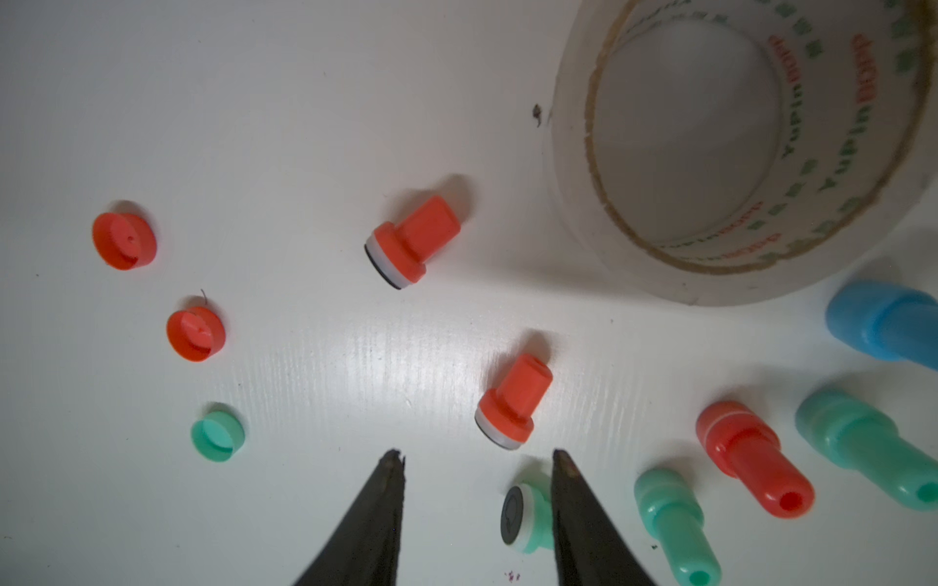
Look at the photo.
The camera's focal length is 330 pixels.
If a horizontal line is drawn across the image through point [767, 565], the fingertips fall above it.
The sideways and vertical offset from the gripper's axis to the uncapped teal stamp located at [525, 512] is 0.9 inches to the right and 2.7 inches down.
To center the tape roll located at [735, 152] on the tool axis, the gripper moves 3.9 inches to the right and 2.9 inches up.
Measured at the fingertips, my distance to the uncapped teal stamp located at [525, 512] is 3.1 inches.
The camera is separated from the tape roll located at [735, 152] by 5.0 inches.
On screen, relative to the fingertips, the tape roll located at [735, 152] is higher.
